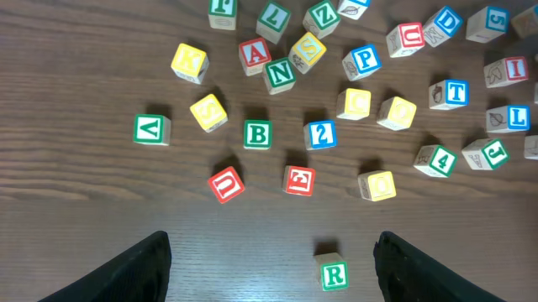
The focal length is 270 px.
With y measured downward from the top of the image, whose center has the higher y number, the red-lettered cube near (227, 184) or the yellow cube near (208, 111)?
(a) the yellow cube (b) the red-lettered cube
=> b
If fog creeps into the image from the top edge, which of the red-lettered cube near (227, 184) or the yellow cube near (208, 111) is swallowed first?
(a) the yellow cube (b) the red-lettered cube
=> a
